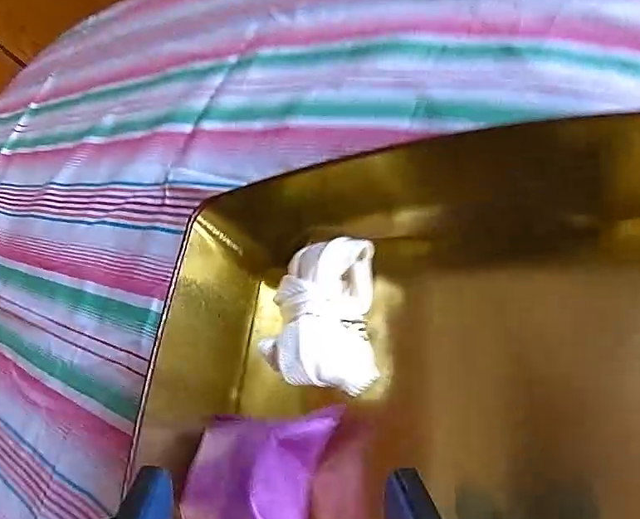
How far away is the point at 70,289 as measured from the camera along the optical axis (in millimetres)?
302

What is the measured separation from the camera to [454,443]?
6.37 inches

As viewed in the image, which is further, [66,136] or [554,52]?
[66,136]

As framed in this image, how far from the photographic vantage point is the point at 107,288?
0.28 metres

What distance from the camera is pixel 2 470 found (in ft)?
0.84

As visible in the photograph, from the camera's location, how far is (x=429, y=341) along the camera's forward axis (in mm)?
183

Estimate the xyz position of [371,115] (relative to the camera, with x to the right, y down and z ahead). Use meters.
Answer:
(0.026, -0.073, 0.250)

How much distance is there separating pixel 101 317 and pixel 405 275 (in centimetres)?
17.7

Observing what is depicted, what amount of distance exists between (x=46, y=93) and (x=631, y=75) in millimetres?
557

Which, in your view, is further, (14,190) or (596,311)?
(14,190)

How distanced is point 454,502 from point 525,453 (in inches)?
1.14

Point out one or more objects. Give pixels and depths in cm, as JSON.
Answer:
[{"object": "purple packet", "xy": [260, 494], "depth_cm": 14.2}]

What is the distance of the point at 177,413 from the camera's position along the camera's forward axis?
172mm

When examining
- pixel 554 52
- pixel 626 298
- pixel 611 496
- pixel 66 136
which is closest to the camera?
pixel 611 496

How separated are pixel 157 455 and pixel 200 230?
0.09 meters

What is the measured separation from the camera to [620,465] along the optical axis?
13.4 cm

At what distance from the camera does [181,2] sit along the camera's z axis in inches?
16.90

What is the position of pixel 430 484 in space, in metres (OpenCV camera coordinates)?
(0.039, 0.075, 0.158)
